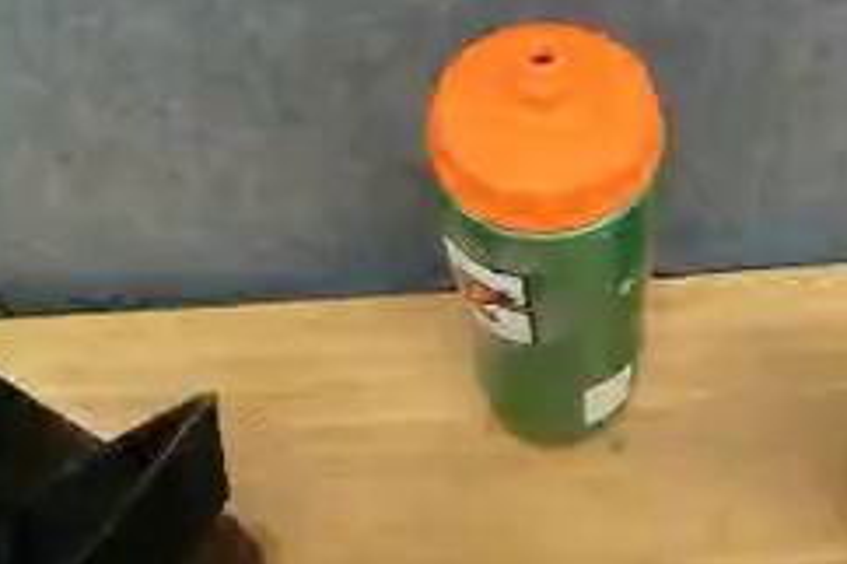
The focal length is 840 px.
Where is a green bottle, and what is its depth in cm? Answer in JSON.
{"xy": [544, 127], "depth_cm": 23.5}
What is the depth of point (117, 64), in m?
0.328
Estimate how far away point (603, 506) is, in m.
0.385
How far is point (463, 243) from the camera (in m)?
0.264
